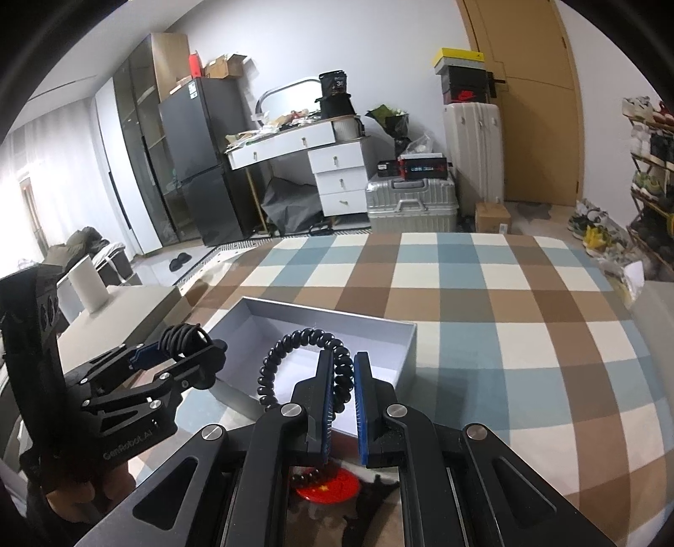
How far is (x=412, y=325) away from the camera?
0.612 ft

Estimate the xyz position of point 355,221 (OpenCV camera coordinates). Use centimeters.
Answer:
(7.6, -46.4, 167.2)

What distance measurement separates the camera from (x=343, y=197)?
1.578 m

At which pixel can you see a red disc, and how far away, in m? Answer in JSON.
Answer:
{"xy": [333, 484], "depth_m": 0.135}

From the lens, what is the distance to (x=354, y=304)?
323 millimetres

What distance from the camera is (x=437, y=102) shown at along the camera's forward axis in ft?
4.408

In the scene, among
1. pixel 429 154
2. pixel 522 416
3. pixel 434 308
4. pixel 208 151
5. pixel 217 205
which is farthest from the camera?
pixel 217 205

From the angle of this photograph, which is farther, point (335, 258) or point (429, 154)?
point (429, 154)

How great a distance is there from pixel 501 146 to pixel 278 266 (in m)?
1.374

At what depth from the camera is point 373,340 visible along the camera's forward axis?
215 mm

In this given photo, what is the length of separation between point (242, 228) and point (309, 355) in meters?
1.889

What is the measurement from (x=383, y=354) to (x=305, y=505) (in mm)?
142

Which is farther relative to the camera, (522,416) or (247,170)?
(247,170)

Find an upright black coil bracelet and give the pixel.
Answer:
(295, 349)

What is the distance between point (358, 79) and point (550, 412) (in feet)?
6.647

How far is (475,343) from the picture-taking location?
0.233 m

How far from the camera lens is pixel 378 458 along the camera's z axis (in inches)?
2.59

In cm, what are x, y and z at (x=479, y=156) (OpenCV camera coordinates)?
(73.8, -73.9, 113.7)

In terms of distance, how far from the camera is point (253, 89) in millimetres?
1592
